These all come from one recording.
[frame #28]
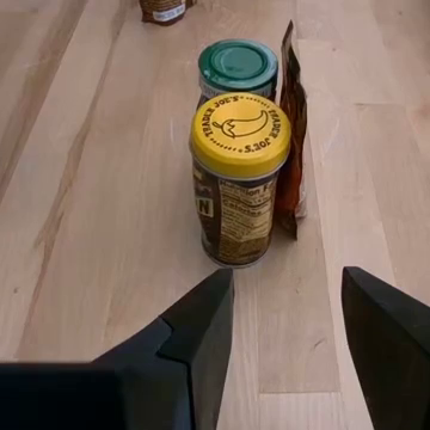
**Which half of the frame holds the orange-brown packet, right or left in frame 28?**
Right.

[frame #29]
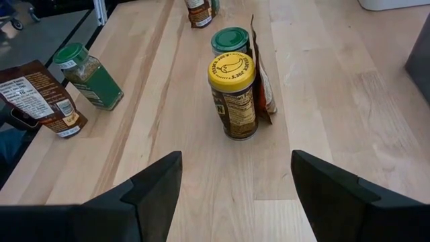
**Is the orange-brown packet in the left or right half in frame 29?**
Left.

